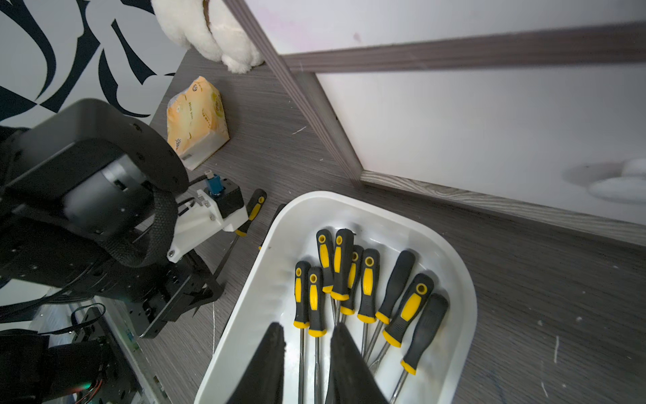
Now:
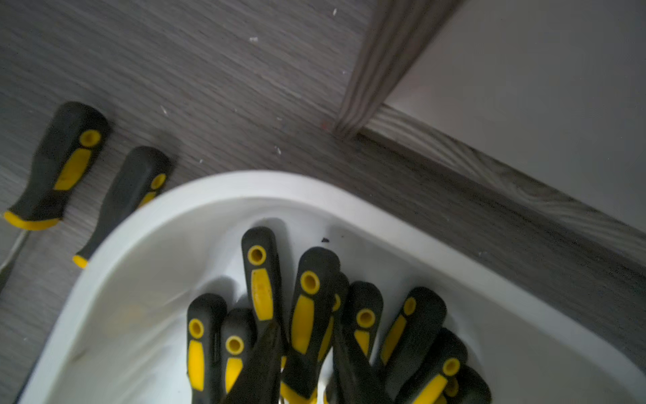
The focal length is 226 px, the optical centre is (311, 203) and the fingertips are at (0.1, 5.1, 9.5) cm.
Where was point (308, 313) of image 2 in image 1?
[339, 253]
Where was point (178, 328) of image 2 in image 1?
[291, 277]
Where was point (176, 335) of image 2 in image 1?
[290, 280]
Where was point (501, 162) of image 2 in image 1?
[424, 182]
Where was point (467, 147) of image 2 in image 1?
[406, 179]
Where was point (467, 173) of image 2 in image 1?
[409, 189]
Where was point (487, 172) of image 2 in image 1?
[418, 187]
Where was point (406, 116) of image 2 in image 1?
[376, 172]
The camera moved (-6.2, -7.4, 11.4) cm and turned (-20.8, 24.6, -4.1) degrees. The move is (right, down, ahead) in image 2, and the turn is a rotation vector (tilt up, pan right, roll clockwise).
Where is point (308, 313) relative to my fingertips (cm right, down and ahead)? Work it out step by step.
In image 1: (339, 253)
Lens distortion: small
Corrected for the turn = (339, 253) rotated by (20.8, -24.6, 4.1) degrees = (238, 167)
Disparity in y = 167 - 313 = -146 px
Pixels from centre = 167 - 203 = -36 px
Depth = (focal length * move down - pixels from centre * move ahead) / disparity = (226 * (-7.4) - (-36) * 11.4) / (-146) = (-1672.4 - (-410.4)) / (-146) = -1262 / (-146) = 8.6 cm
Right of the camera: about -0.1 cm
Down from the camera: about 3.9 cm
Offset = (right, down, depth) - fingertips = (-0.1, 3.9, 8.6) - (0.1, 5.1, 9.5) = (-0.2, -1.2, -0.9) cm
If I closed now, would that point be between the fingertips? maybe
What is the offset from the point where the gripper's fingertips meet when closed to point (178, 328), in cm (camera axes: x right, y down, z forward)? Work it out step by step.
In image 1: (291, 277)
Lens distortion: small
Corrected for the turn = (291, 277) rotated by (20.8, -24.6, 4.1) degrees = (182, 190)
Disparity in y = 190 - 328 = -138 px
Pixels from centre = 190 - 203 = -13 px
Depth = (focal length * move down - pixels from centre * move ahead) / disparity = (226 * (-7.4) - (-13) * 11.4) / (-138) = (-1672.4 - (-148.2)) / (-138) = -1524.2 / (-138) = 11.0 cm
Right of the camera: about -6.4 cm
Down from the camera: about 5.7 cm
Offset = (right, down, depth) - fingertips = (-6.4, 5.7, 11.0) - (0.1, 5.1, 9.5) = (-6.5, 0.6, 1.5) cm
If I closed now, would that point be between the fingertips? no
